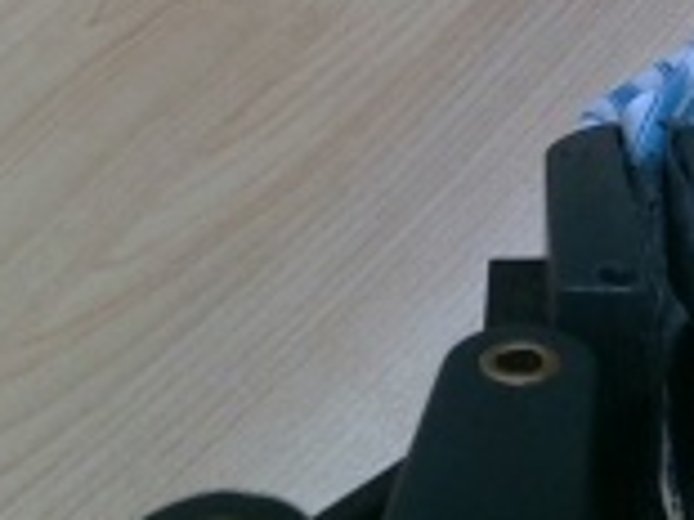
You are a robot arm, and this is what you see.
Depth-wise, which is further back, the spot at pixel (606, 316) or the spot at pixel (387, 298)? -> The spot at pixel (387, 298).
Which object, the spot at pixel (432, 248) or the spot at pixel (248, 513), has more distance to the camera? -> The spot at pixel (432, 248).
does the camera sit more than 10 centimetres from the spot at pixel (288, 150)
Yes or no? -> Yes.
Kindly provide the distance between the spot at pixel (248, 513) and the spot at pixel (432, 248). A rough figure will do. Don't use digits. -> Fifteen centimetres.
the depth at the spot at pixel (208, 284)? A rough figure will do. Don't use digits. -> Twenty-two centimetres.
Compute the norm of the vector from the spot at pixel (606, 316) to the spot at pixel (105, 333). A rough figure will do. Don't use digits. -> Sixteen centimetres.
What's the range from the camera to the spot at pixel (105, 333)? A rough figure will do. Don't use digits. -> Twenty-two centimetres.
